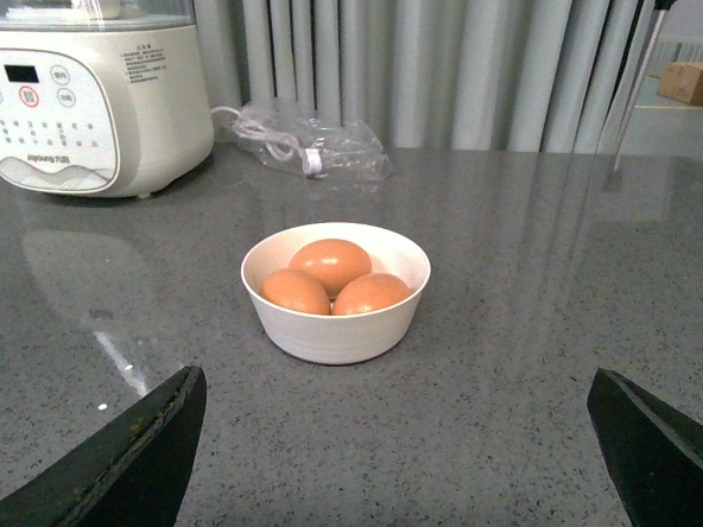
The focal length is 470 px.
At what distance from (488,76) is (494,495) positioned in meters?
0.58

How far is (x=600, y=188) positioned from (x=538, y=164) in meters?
0.10

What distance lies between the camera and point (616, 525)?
7.76 inches

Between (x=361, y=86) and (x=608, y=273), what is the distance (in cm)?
43.2

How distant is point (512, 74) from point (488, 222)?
31.6 cm

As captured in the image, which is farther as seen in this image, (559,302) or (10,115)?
(10,115)

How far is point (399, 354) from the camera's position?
29.4cm

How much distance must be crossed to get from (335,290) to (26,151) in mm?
362

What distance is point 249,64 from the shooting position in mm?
673

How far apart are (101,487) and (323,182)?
52.0 cm

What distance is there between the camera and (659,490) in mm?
79

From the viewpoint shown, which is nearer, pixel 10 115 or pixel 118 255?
pixel 118 255

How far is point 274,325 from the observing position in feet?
0.90

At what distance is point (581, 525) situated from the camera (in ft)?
0.65

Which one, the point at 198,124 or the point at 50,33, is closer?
the point at 50,33

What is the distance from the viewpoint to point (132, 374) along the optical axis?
276 millimetres

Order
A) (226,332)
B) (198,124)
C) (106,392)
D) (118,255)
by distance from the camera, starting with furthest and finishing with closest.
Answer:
1. (198,124)
2. (118,255)
3. (226,332)
4. (106,392)

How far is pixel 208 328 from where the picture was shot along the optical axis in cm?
31.6

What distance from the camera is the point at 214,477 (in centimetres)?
21.6

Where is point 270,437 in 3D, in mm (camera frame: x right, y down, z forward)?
(-41, 88, 237)

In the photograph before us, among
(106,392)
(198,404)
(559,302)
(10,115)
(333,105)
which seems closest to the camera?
(198,404)

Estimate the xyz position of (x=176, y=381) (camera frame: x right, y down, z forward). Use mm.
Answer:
(-34, 23, 91)

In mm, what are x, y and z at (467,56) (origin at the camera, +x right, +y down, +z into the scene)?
(159, -285, 655)
